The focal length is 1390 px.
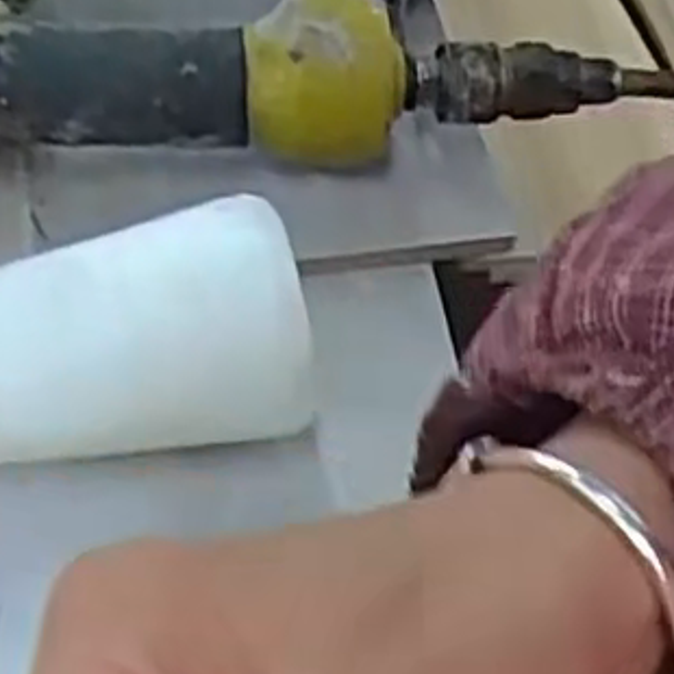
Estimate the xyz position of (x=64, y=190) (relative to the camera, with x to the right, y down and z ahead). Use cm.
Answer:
(-8.5, -4.5, 44.0)

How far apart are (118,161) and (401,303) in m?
0.099

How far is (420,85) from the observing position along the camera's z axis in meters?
0.440

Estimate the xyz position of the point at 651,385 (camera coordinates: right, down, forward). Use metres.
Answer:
(0.049, 0.008, 0.219)

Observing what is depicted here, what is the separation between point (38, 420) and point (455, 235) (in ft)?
0.487

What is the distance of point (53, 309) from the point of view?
349 millimetres

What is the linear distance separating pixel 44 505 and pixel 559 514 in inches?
8.08

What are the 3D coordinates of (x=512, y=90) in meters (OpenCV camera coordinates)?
(0.054, -0.076, 0.439)

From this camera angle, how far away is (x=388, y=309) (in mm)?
435

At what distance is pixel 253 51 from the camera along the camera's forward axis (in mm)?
416

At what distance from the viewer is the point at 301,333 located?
35.8cm

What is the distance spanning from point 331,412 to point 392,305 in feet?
0.174

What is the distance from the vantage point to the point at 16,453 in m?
0.365

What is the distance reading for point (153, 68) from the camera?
414 mm

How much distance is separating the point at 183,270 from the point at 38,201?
0.105 meters

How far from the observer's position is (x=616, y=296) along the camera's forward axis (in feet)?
0.760

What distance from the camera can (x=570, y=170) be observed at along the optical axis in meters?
0.579
